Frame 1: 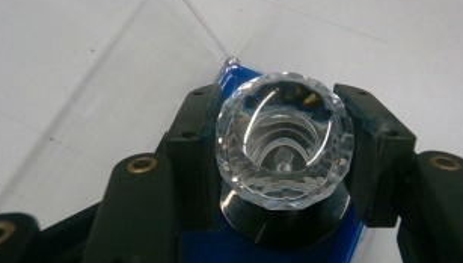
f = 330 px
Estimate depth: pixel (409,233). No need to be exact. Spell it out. Seventy-three millimetres.
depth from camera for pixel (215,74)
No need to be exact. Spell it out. One hundred seventy-three millimetres.
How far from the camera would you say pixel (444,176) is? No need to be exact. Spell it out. Sixty-eight millimetres.
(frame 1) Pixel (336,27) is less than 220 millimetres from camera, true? Yes.
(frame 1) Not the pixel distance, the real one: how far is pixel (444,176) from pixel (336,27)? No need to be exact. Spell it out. One hundred twenty-three millimetres.
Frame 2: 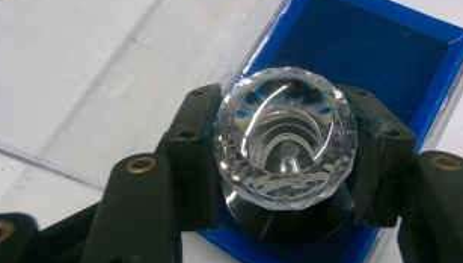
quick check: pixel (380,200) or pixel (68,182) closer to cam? Pixel (380,200).
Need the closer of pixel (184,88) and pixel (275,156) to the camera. Pixel (275,156).
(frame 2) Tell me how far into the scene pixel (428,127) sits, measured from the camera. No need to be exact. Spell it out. One hundred twenty-seven millimetres.
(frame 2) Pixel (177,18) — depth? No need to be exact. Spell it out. One hundred eighty-six millimetres.
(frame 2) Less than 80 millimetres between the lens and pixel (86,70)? No.
